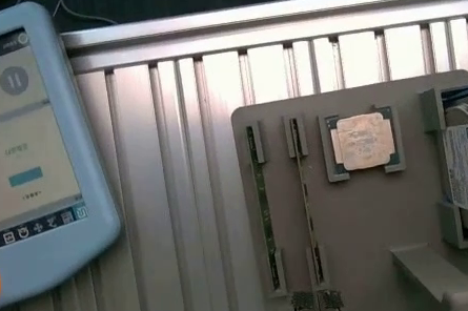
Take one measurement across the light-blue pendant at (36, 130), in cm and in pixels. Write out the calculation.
True size ~ 23.5 cm
Opposite edges: (36, 4), (36, 294)
Size in the image = 294 - 4 = 290 px
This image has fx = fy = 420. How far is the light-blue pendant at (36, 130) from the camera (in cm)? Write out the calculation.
Distance = focal length * true size / size in the image = 420 * 23.5 / 290 = 34.0 cm
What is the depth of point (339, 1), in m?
0.36
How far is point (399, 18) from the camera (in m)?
0.36
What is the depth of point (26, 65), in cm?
33.4
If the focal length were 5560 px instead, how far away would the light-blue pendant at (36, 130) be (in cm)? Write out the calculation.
Distance = focal length * true size / size in the image = 5560 * 23.5 / 290 = 450.6 cm
